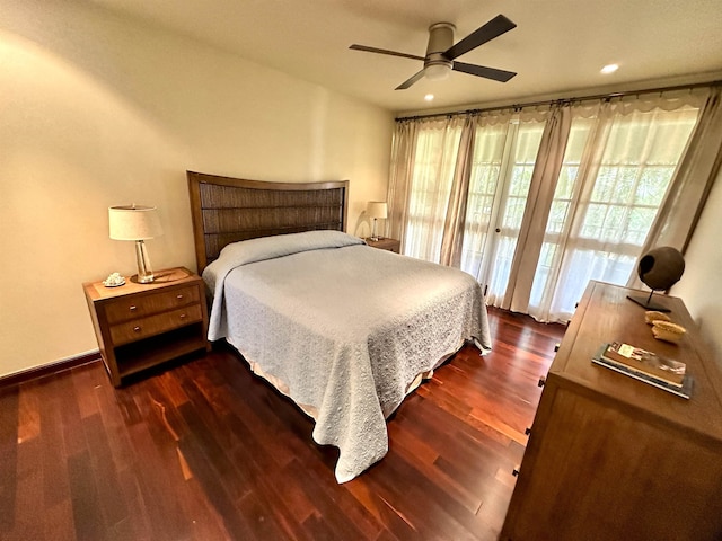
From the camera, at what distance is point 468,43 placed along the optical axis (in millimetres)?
1450

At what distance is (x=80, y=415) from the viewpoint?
169cm

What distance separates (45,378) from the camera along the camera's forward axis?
77.4 inches

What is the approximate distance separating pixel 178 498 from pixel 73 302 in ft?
5.38

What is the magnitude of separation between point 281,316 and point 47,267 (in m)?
1.65

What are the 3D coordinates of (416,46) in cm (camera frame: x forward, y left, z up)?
(200, -40, 159)

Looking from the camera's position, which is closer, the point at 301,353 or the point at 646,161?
the point at 301,353

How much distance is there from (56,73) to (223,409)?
2309 millimetres

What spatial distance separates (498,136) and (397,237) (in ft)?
5.90

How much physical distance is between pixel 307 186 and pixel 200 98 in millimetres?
1195

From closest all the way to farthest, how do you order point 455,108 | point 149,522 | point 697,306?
point 149,522
point 697,306
point 455,108

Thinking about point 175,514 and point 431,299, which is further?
point 431,299

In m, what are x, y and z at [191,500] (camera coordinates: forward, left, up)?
(1.28, 0.77, -1.05)

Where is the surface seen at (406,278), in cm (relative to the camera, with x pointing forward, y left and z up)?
(215, -35, -6)

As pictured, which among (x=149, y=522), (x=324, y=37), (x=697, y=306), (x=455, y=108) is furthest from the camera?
(x=455, y=108)

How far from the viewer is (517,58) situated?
2.08m

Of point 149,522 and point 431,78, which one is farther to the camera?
point 431,78

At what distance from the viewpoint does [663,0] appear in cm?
137

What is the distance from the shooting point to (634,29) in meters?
1.63

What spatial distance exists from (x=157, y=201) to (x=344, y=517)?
2.47 meters

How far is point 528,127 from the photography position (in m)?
2.99

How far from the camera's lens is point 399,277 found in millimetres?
2178

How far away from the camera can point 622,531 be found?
86 centimetres
